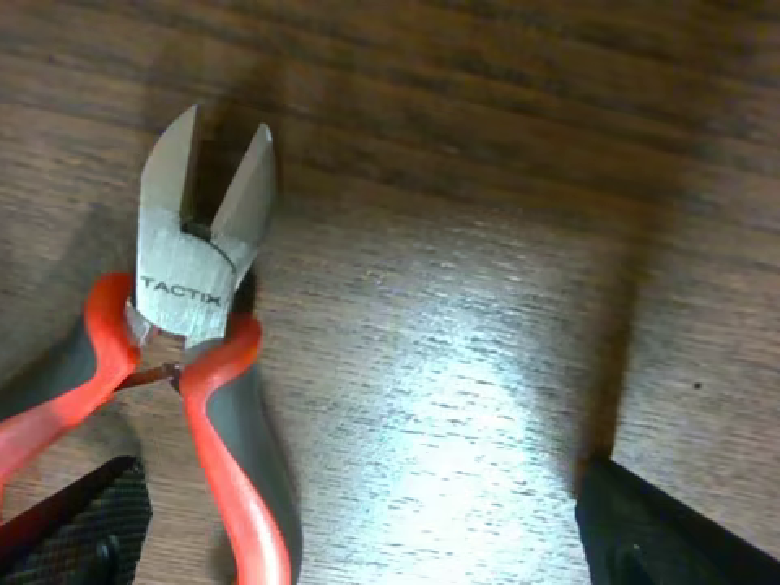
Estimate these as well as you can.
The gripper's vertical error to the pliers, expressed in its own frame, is 2 inches up.
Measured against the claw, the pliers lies left.
